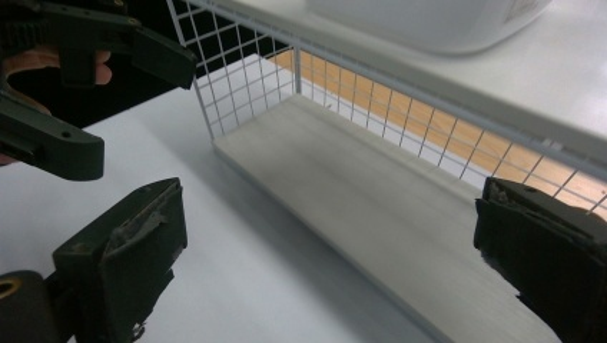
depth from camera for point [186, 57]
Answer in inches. Roughly 7.7 in from the viewpoint.
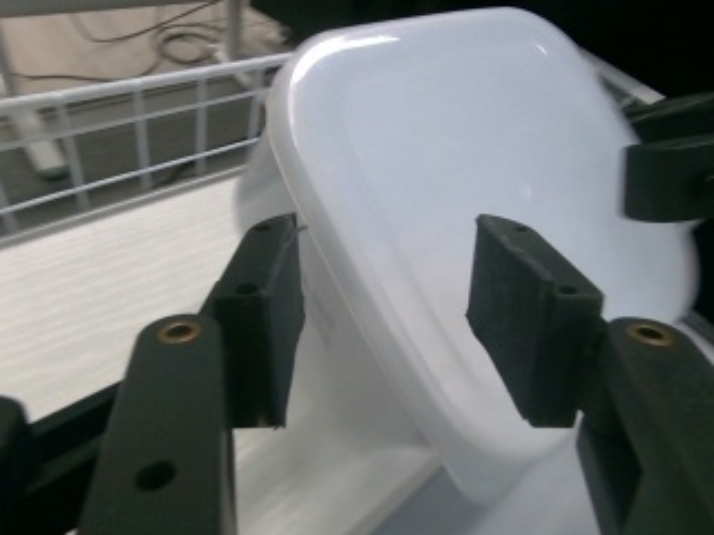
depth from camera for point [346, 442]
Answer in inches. Roughly 13.5 in from the viewpoint.
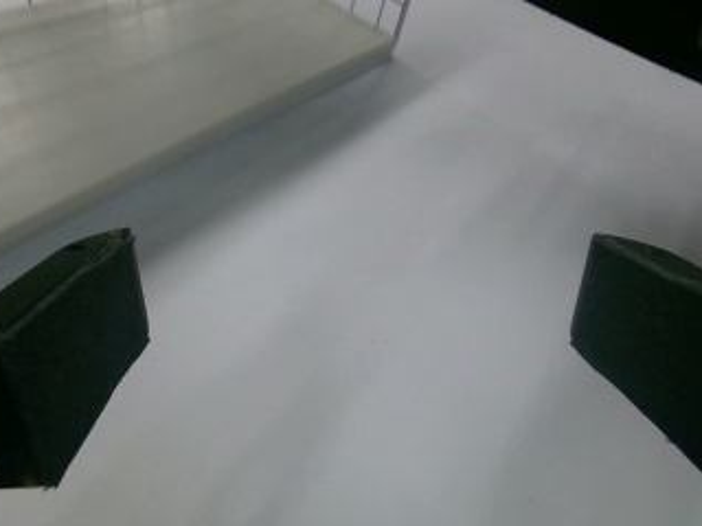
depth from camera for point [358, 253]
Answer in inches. Roughly 9.4 in from the viewpoint.
